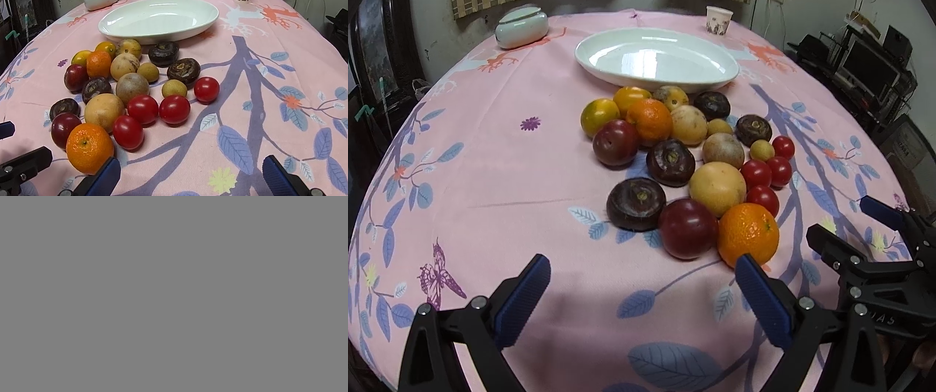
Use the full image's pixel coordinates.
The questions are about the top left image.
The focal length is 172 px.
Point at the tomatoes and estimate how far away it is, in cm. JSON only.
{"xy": [174, 109], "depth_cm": 16.4}
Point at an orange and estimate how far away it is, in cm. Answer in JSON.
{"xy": [90, 147], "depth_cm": 11.9}
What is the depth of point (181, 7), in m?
0.38
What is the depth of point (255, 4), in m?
0.46
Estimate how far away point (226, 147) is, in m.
0.16
